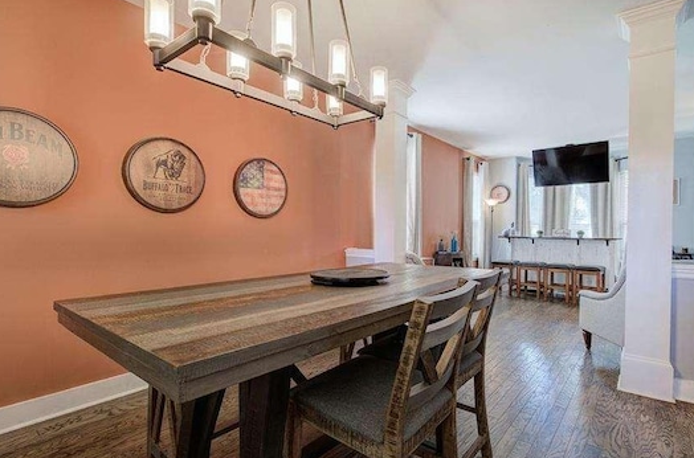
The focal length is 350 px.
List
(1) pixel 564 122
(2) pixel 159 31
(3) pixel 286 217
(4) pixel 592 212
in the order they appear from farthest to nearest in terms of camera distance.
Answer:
(4) pixel 592 212, (1) pixel 564 122, (3) pixel 286 217, (2) pixel 159 31

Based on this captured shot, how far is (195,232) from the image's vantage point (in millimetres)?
2778

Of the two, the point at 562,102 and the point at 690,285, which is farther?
the point at 562,102

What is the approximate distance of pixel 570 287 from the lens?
497 centimetres

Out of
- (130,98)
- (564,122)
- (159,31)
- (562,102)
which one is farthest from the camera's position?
(564,122)

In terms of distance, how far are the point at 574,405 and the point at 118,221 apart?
313 centimetres

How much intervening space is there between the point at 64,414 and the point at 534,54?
14.0ft

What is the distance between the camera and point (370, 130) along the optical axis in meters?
4.43

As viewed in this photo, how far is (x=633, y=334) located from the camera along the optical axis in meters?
2.24

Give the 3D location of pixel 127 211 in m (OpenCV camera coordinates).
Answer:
(-1.43, -0.12, 2.47)

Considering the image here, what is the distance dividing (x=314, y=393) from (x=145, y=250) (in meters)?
1.87

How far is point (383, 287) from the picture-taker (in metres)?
1.69

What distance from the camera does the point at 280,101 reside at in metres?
1.95

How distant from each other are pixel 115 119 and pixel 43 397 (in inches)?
67.5

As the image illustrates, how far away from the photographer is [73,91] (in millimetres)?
2274

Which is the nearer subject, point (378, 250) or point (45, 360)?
point (45, 360)

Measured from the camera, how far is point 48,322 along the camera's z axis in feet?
7.26

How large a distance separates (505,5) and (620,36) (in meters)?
1.08

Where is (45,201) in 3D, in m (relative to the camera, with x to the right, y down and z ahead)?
(-1.70, -0.15, 2.17)

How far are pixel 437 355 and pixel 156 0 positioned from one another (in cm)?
192

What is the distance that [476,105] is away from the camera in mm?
4312

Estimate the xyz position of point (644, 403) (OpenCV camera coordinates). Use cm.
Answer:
(189, 110, 208)
